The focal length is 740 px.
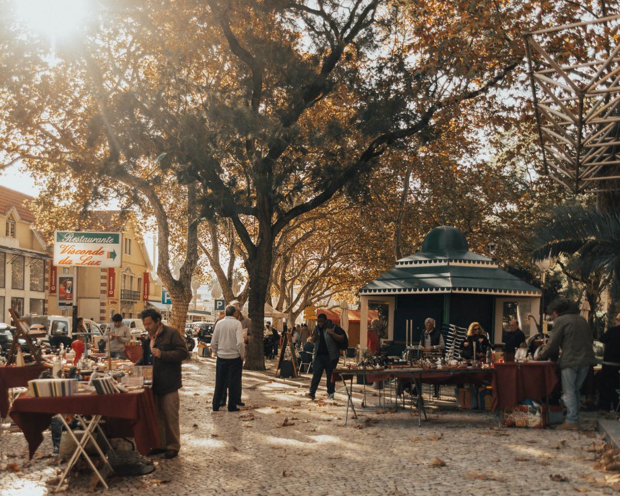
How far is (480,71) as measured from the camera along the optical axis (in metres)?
18.3

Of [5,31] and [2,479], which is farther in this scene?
[5,31]

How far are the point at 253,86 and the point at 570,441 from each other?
45.5 feet

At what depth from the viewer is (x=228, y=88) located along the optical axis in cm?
1998

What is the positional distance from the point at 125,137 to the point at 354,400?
9.66m

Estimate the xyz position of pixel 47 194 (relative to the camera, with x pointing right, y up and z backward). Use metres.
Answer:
(-9.97, 2.05, -27.89)

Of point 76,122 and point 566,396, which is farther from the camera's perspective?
point 76,122

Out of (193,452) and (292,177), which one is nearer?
(193,452)

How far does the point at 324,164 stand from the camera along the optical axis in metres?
20.8

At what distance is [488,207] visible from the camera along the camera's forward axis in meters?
29.1

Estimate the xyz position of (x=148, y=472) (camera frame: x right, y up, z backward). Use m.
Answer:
(-1.70, -2.35, -7.70)

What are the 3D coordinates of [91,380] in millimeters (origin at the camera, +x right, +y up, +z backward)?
(-2245, -1354, -7543)

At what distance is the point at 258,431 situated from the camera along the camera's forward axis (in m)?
10.6

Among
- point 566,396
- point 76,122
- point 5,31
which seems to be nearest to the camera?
point 566,396

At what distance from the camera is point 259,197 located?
21375mm

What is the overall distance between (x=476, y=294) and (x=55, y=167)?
45.2 feet

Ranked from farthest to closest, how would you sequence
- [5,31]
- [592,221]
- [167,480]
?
1. [5,31]
2. [592,221]
3. [167,480]

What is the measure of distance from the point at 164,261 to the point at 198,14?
919 cm

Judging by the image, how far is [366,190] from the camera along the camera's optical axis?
21266 mm

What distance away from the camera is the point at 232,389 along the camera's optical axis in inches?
507

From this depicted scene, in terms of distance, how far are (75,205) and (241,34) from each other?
1248 cm

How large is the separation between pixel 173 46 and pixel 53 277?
37027 millimetres

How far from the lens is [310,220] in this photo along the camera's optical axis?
127ft
